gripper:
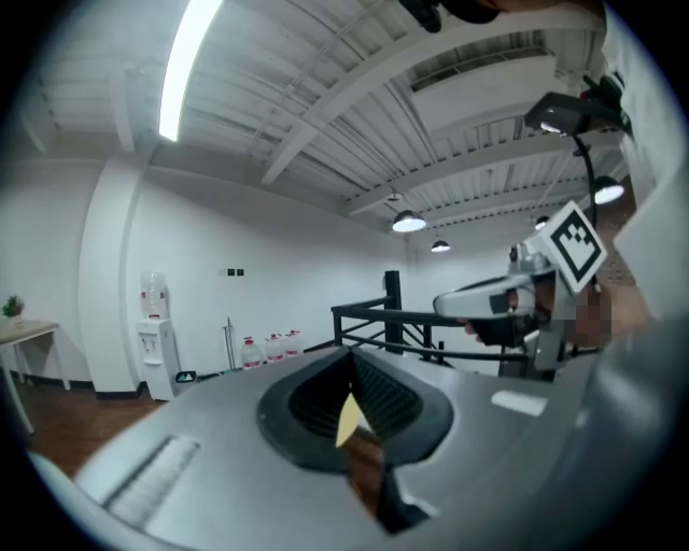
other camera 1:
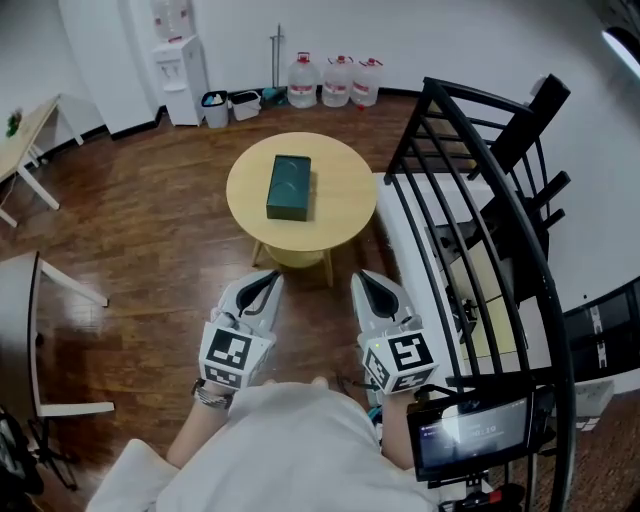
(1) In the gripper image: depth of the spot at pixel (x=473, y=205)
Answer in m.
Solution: 3.08 meters
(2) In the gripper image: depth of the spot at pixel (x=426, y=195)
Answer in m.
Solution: 3.10 meters
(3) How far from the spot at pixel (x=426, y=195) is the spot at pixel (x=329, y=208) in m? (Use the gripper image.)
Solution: 2.13 meters
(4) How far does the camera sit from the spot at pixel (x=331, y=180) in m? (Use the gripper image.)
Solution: 2.51 meters
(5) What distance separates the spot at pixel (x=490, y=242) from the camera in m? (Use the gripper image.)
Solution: 4.07 meters
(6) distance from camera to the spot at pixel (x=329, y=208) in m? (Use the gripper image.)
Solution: 2.96 meters
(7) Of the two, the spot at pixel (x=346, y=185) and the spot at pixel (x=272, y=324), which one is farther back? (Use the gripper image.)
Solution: The spot at pixel (x=346, y=185)
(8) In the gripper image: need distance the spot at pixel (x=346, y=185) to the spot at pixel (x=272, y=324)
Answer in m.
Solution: 2.59 meters
